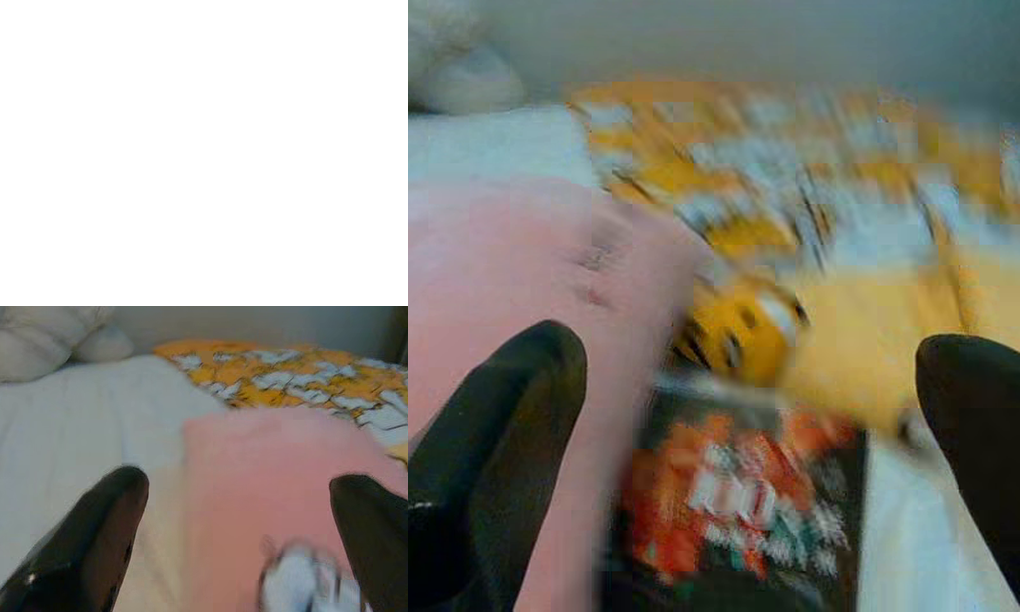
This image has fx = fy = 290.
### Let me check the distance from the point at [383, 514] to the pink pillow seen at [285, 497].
approximately 13.9 cm

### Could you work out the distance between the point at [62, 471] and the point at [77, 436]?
approximately 11.2 cm

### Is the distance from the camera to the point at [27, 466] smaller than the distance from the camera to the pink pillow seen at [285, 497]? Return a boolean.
false

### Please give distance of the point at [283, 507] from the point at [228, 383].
approximately 65.9 cm

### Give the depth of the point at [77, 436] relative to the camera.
approximately 55.3 cm

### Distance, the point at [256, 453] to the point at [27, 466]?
approximately 38.7 cm

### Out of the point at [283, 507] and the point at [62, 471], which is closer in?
the point at [283, 507]

